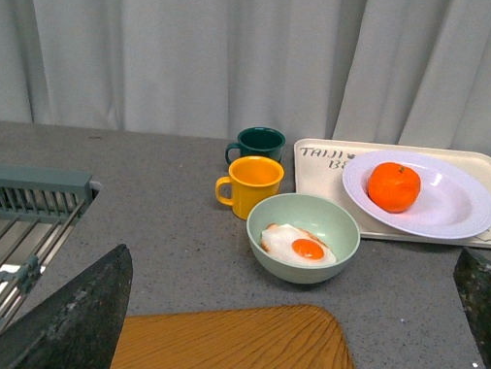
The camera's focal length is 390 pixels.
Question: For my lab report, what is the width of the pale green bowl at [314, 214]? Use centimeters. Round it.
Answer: about 13 cm

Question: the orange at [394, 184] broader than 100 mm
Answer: no

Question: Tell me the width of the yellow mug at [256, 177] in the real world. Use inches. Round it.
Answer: about 3 in

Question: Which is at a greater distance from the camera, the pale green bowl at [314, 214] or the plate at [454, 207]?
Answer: the plate

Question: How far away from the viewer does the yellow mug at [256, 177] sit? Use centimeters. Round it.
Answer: about 58 cm

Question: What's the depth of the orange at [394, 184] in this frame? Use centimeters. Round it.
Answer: about 56 cm

